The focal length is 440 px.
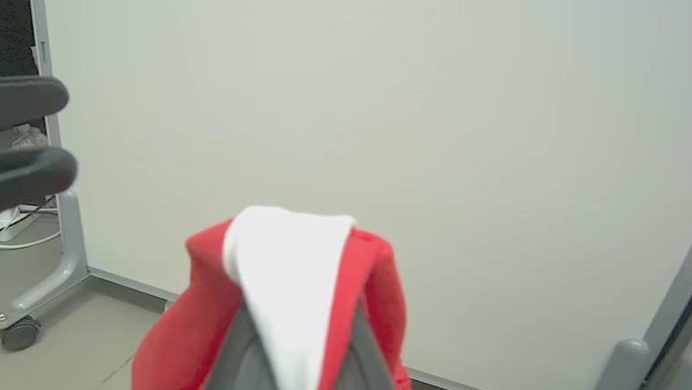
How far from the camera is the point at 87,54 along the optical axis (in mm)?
668

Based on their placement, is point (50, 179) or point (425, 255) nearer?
point (50, 179)

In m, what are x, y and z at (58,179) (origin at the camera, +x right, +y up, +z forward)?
(-0.088, 0.005, 0.124)

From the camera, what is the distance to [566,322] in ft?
2.035

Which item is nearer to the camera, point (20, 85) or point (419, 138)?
point (20, 85)

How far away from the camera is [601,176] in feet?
1.799

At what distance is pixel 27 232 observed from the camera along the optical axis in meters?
1.064

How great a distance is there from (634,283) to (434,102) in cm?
34.8

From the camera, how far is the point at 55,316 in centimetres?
79.5

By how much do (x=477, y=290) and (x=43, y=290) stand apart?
2.502 feet

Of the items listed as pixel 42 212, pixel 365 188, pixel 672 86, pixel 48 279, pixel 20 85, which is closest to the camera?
pixel 20 85

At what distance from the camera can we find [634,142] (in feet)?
1.730

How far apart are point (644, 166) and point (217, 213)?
23.17 inches

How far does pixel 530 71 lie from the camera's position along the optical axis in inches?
20.81

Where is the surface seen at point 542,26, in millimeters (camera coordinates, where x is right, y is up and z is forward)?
(217, 187, 511)

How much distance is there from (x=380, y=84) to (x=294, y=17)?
0.467 feet

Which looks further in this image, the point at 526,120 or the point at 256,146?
the point at 256,146

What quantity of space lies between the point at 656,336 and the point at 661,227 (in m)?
0.158

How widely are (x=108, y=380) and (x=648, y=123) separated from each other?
0.852m

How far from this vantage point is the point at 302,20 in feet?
1.875

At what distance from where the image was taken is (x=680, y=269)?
22.06 inches

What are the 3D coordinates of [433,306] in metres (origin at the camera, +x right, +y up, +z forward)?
(0.130, -0.170, 0.665)

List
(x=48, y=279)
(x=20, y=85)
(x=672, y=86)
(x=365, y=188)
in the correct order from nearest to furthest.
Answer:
(x=20, y=85) → (x=672, y=86) → (x=365, y=188) → (x=48, y=279)
